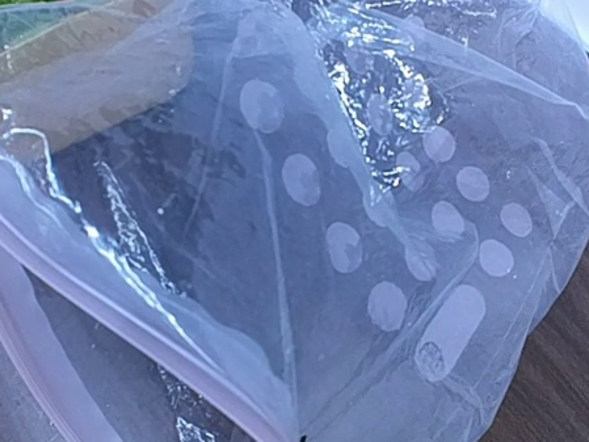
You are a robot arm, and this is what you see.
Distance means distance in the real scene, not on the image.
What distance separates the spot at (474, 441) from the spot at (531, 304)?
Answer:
9.5 centimetres
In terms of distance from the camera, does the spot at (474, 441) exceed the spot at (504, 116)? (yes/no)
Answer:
no
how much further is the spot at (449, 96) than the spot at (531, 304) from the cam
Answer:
4.5 centimetres
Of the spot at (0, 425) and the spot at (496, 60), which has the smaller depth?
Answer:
the spot at (0, 425)
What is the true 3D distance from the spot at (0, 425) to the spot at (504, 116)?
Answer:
41.4 centimetres
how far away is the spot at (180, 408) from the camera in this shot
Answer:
22.3 centimetres
